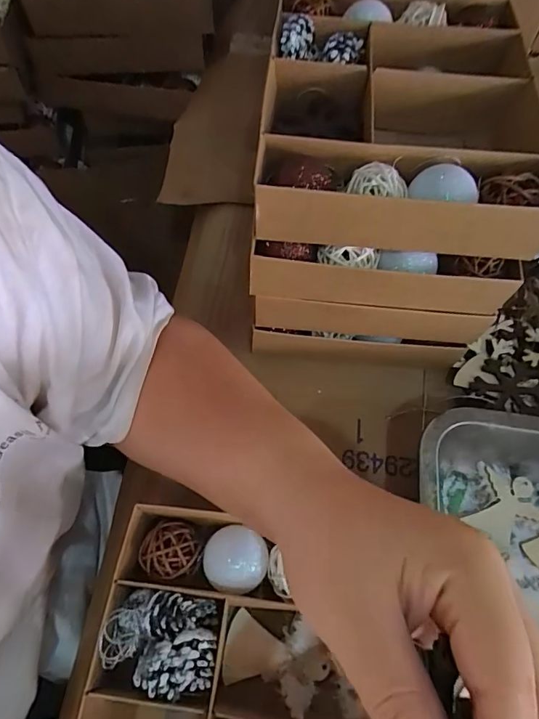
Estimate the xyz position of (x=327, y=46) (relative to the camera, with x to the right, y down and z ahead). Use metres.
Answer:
(0.038, -0.202, 0.299)

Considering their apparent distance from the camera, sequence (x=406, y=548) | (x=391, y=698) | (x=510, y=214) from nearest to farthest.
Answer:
(x=391, y=698) → (x=406, y=548) → (x=510, y=214)

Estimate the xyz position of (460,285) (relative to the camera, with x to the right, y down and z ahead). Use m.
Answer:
(0.115, -0.044, 0.270)

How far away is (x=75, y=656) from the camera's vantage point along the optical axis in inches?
12.31

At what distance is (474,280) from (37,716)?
1.264 ft

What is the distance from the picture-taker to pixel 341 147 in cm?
25.3

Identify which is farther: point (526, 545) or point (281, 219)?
point (526, 545)

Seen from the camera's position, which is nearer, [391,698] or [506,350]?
[391,698]

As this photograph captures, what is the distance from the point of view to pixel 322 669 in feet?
0.828

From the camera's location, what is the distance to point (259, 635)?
263 mm

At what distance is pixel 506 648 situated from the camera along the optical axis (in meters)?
0.117

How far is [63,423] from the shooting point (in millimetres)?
250

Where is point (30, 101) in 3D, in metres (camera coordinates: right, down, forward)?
(-0.310, -0.334, 0.611)

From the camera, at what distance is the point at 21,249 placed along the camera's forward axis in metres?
0.199

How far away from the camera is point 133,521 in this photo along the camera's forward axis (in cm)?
26.4

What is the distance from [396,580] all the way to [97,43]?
653mm

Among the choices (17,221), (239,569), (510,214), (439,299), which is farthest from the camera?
(439,299)

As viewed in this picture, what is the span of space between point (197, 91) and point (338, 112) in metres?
0.367

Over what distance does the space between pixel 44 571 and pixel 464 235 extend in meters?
0.314

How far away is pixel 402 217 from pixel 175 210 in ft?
1.587

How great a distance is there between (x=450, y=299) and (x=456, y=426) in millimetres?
84

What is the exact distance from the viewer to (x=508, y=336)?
37.7 centimetres

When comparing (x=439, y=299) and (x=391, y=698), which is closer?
(x=391, y=698)
